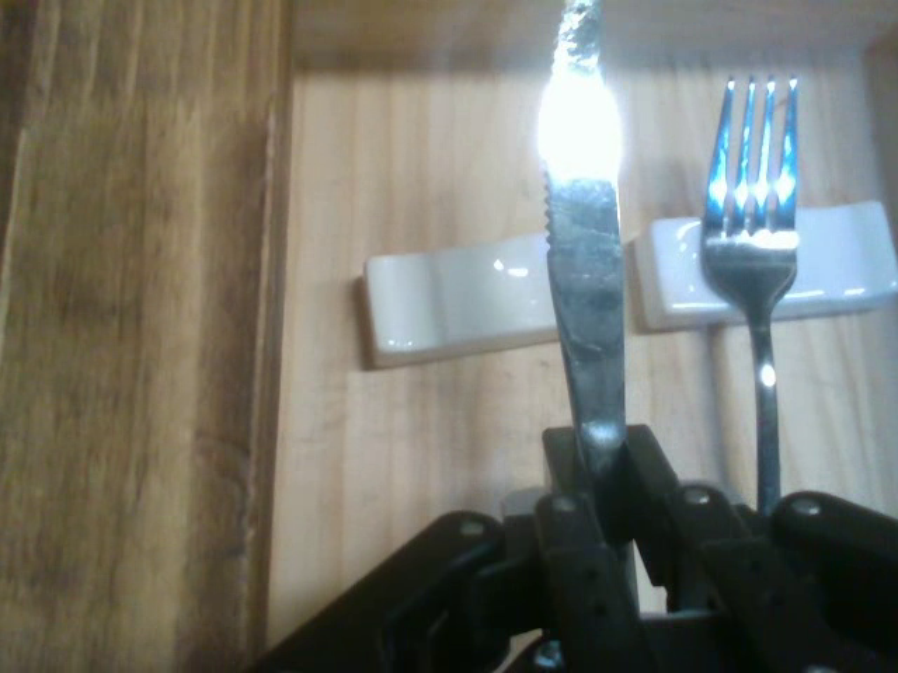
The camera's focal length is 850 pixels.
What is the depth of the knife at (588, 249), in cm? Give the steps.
Actual size ~ 1.4 cm
Opposite edges: (549, 250), (620, 249)
Apparent size = sqrt((620 - 549)**2 + (250 - 249)**2) = 71 px
Distance = focal length * actual size / apparent size = 850 * 1.4 / 71 = 16.8 cm
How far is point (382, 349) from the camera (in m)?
0.252
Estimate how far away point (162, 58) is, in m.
0.172
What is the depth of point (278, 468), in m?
0.257
